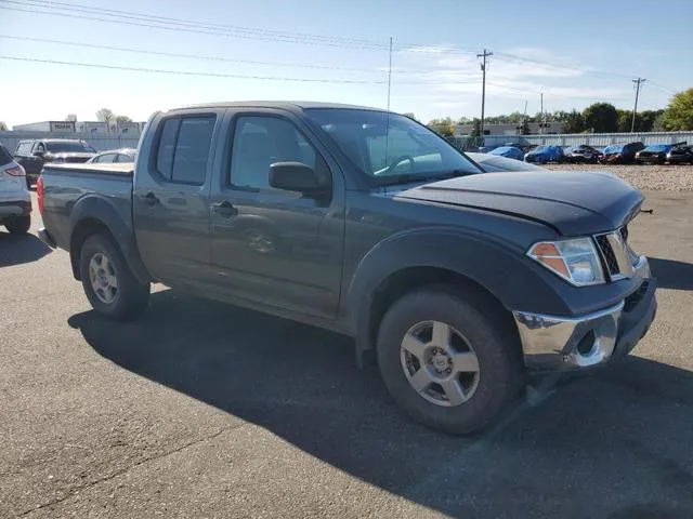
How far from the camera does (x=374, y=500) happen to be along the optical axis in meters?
2.79

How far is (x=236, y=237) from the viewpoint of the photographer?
13.7 feet

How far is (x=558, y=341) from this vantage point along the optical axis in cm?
293

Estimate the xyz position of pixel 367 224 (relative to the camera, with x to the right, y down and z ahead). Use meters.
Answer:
(0.12, -0.21, 3.53)

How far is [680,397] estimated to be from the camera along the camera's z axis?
12.5 ft

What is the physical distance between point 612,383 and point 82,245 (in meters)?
4.62

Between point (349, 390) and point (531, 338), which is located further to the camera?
point (349, 390)

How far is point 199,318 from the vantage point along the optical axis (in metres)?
5.59

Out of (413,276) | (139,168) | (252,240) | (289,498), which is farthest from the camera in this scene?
(139,168)

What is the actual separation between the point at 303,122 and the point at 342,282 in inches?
43.3

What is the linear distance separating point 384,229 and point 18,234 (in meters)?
9.66

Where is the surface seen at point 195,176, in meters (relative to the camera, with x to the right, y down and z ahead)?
(-1.13, -0.62, 4.53)

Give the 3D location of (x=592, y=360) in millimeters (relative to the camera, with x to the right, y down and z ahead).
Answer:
(1233, 507, 3021)

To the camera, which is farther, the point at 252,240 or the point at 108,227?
the point at 108,227

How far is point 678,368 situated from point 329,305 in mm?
2549

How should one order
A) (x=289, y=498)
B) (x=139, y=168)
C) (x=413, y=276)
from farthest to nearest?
(x=139, y=168)
(x=413, y=276)
(x=289, y=498)

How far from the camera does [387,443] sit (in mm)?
3297

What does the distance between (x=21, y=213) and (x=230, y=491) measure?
9.02m

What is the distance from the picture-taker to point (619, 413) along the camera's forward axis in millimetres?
3613

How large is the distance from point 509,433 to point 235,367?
2019 mm

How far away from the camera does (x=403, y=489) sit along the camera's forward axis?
2.87m

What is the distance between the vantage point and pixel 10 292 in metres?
6.66
